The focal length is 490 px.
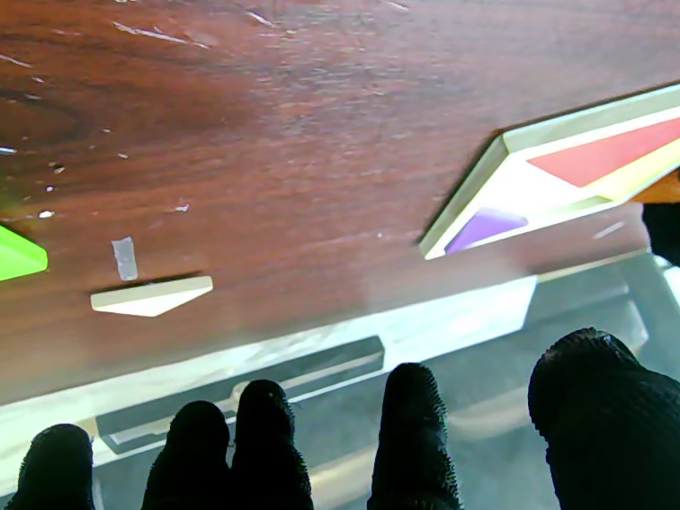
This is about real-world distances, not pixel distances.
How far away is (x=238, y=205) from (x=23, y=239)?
8.8 cm

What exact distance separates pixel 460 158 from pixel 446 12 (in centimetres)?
11.3

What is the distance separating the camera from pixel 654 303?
945mm

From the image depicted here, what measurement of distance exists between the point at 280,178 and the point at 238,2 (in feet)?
0.32

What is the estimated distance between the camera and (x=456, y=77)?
18.0 cm

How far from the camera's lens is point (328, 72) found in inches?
5.97

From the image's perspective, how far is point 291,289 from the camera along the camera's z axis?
1.309ft

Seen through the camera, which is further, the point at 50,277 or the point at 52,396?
the point at 52,396

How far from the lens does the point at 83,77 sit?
11.7cm

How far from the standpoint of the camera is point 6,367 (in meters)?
0.35

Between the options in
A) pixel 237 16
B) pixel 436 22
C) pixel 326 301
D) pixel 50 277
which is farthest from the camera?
pixel 326 301

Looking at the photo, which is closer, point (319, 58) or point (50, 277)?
point (319, 58)

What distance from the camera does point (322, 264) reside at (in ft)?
1.18

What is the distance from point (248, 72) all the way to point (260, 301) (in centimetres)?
28.6

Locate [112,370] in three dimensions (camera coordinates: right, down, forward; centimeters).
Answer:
(-24.1, 12.2, 49.1)

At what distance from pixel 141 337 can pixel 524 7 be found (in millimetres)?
361

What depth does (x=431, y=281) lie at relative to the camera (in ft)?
1.86

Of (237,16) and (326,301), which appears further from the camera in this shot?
(326,301)

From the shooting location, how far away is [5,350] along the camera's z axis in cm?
31.1

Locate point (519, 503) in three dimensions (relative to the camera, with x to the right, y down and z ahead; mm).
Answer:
(243, 342, 704)

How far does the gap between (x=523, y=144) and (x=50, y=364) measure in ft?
1.26

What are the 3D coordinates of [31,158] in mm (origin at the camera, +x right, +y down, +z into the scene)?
(-93, -29, 138)

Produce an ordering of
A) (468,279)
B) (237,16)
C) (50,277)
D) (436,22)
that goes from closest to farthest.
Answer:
(237,16) < (436,22) < (50,277) < (468,279)
